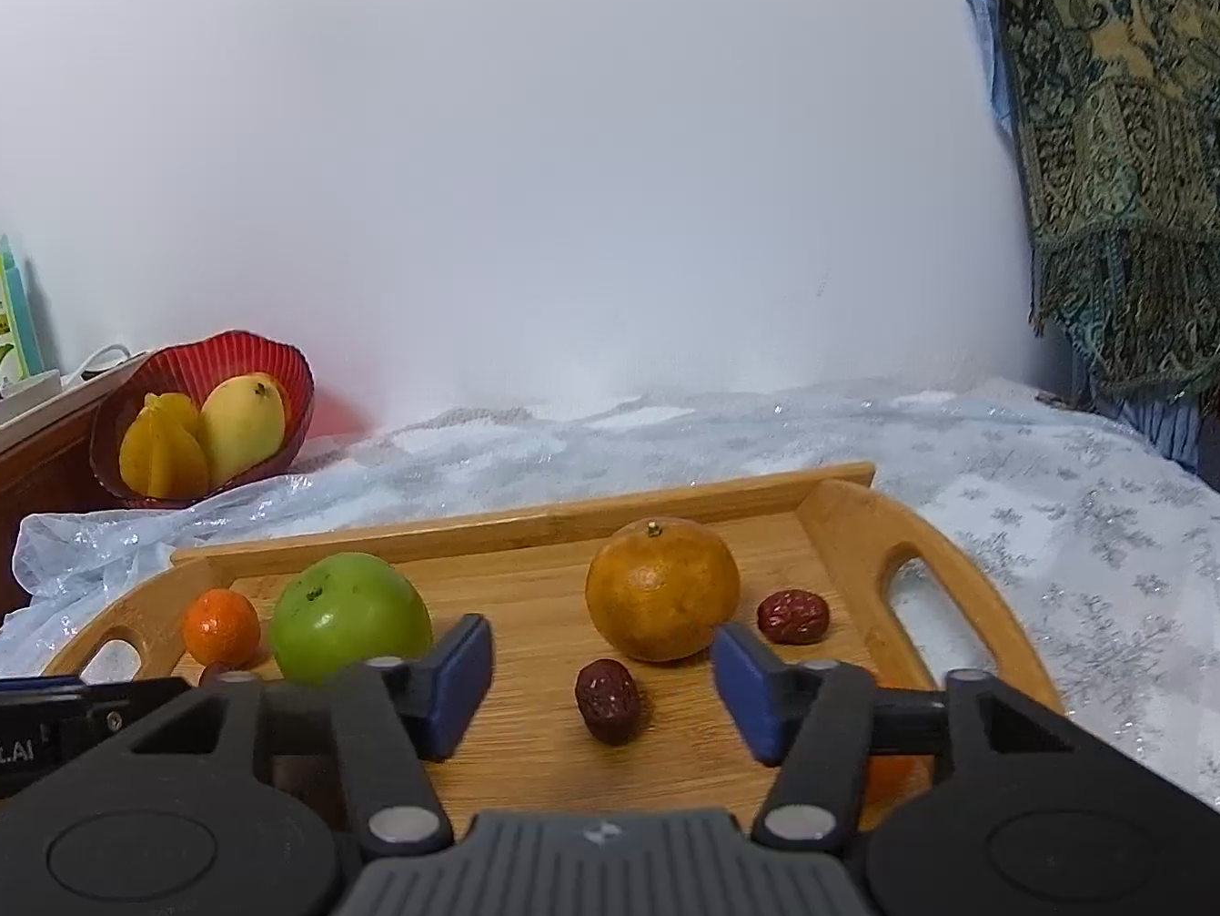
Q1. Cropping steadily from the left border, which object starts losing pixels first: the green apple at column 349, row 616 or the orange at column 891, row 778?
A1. the green apple

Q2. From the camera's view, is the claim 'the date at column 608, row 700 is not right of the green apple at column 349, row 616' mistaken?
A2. yes

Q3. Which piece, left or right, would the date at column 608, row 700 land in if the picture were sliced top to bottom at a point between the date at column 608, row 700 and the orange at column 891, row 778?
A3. left

